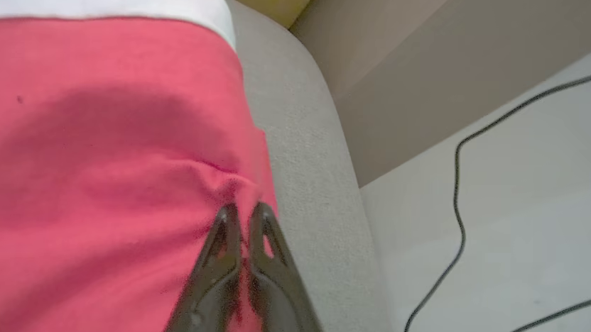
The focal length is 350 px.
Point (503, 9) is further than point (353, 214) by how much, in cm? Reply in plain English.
Estimated 6.0 cm.
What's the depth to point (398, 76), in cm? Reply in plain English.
The camera is 46.0 cm from point (398, 76).
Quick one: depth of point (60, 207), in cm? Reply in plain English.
Around 11.2 cm.
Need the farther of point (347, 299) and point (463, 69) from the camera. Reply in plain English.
Point (463, 69), by depth.
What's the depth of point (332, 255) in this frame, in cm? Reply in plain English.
It's about 30.3 cm away.
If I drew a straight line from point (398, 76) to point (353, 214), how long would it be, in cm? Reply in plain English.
It's about 20.9 cm.
